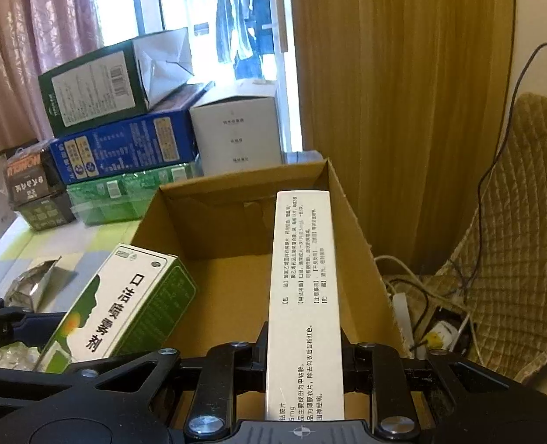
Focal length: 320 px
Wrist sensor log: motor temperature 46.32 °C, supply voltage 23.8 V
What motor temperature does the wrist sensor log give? 46.32 °C
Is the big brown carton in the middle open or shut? The brown carton is open at the top.
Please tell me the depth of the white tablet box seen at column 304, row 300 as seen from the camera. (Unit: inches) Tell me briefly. About 4 inches.
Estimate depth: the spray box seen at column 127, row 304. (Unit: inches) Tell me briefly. Its depth is about 6 inches.
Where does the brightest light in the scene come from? The brightest light is daylight coming through the window at the back.
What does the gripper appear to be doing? It seems to be holding a white medicine box over a cardboard box, either packing it or taking it out.
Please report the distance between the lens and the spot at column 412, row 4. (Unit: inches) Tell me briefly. The depth is 20 inches.
